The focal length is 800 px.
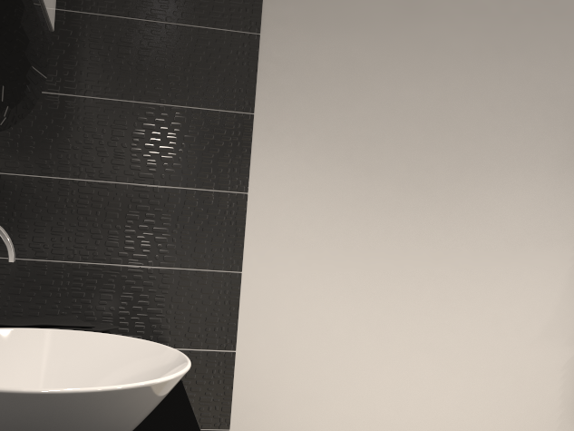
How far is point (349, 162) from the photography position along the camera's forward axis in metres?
2.91

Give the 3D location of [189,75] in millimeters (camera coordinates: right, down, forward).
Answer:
(-339, -482, 2776)

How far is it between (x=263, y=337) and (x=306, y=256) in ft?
1.07

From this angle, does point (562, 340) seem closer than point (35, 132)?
No

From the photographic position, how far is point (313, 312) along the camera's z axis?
9.50ft

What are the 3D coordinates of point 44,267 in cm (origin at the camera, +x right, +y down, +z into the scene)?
(-81, 17, 269)

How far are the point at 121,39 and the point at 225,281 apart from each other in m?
0.90

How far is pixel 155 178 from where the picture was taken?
2.76m

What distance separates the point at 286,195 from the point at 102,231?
65 cm

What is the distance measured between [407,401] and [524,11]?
1525 mm

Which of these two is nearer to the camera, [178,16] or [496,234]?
[178,16]

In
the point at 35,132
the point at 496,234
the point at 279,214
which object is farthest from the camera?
the point at 496,234

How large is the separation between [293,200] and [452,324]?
2.52 feet

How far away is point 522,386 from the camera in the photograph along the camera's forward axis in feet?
10.1

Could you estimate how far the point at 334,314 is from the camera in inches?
115

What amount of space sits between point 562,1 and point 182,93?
4.90 ft

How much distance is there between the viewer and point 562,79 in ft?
10.1

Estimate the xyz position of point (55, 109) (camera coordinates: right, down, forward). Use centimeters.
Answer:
(-77, -35, 268)

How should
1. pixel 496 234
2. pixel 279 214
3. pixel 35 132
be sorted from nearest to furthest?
pixel 35 132 < pixel 279 214 < pixel 496 234

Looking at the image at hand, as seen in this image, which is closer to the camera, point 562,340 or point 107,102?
point 107,102

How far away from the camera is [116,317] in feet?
8.99

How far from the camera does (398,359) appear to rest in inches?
117

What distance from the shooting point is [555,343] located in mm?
3107
